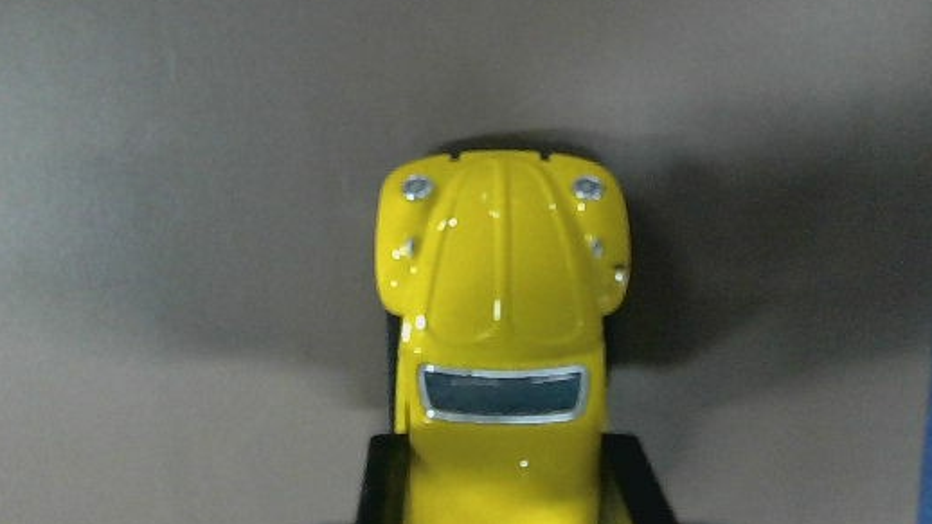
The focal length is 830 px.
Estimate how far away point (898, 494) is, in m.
0.19
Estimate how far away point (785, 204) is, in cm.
17.4
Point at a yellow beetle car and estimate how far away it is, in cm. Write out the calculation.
Location: (501, 245)
Opposite edges: (396, 379), (603, 379)
Apparent size = 603 - 396 = 207 px
Actual size: about 3.8 cm
Distance from the camera = focal length * actual size / apparent size = 830 * 3.8 / 207 = 15.2 cm
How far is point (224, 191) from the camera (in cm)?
17.8
